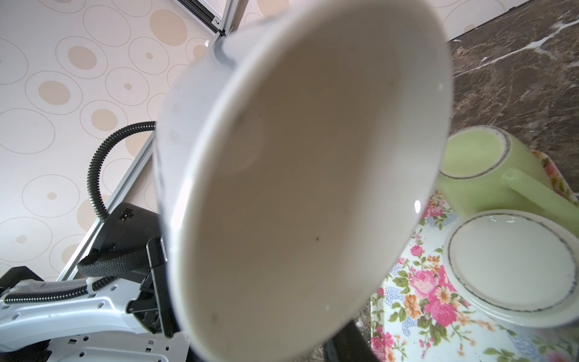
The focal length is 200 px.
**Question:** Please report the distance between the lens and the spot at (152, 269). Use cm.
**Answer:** Roughly 14.2 cm.

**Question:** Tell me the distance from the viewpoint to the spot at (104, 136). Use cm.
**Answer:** Around 56.7 cm.

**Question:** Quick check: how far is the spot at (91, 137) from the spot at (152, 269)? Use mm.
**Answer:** Approximately 633 mm.

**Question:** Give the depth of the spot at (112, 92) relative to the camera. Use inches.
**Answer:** About 22.6 in.

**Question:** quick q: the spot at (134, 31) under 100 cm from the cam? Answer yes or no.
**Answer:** yes

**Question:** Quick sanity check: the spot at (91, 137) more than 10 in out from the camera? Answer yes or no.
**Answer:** yes

